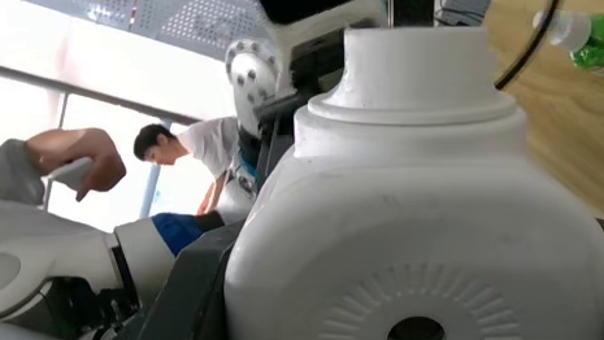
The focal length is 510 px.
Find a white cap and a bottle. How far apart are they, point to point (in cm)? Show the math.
White cap: at (569, 33), depth ≈ 42.0 cm
Bottle: at (600, 43), depth ≈ 42.6 cm
Gap across the image ≈ 3.0 cm
Depth gap = 42.6 − 42.0 = 0.6 cm
Total distance = √(gap across the image² + depth gap²) = √(3.0² + 0.6²) = 3.1 cm
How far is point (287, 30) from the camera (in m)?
0.183
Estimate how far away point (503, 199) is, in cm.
6.7
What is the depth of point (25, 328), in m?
0.257
